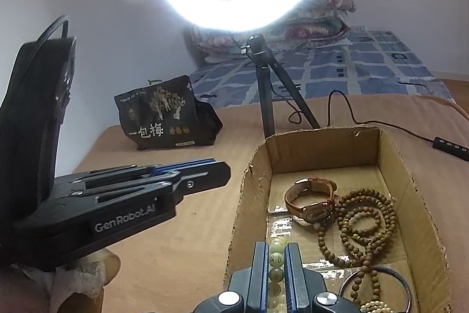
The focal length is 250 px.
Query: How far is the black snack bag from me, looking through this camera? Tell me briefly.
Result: It's roughly 47.4 cm from the lens.
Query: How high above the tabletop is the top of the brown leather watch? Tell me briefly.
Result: It reaches 3.2 cm.
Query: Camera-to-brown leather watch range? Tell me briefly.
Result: 27.8 cm, roughly.
